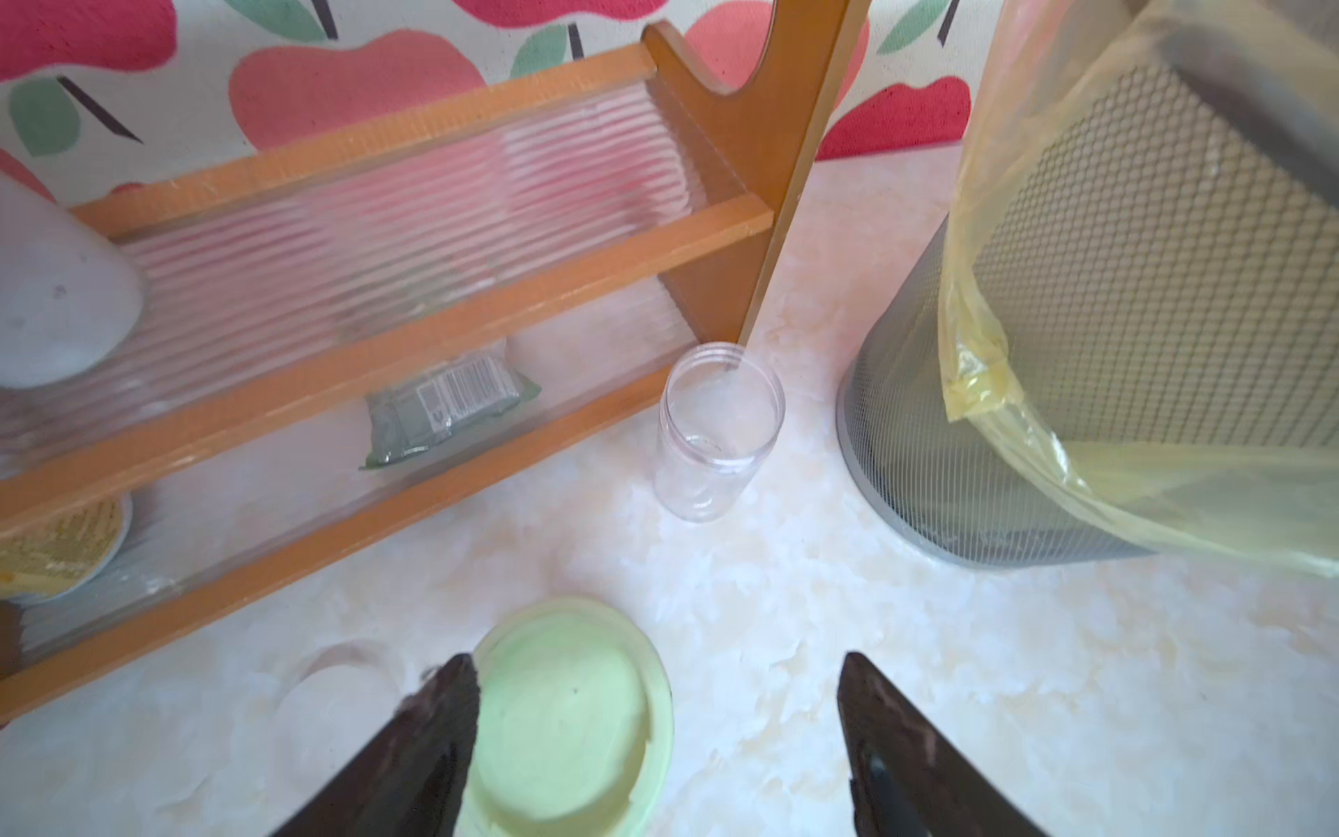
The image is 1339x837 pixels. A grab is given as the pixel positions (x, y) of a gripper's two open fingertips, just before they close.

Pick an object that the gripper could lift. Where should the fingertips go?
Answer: [[646, 400], [785, 453]]

